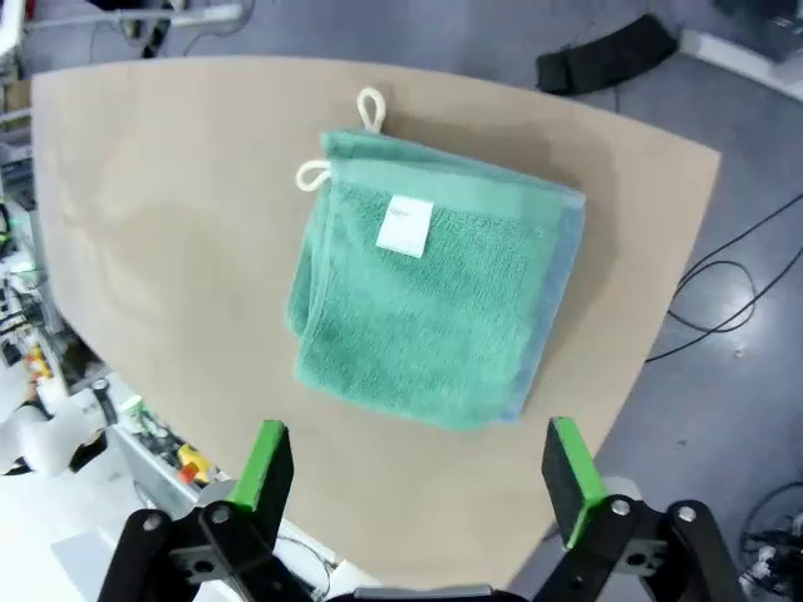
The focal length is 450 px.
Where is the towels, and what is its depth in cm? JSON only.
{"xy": [432, 301], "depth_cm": 26.7}
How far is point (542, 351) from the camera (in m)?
0.291
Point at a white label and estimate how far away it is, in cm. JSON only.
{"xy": [405, 227], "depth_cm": 25.7}
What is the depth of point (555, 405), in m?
0.318
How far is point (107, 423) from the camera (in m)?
0.969
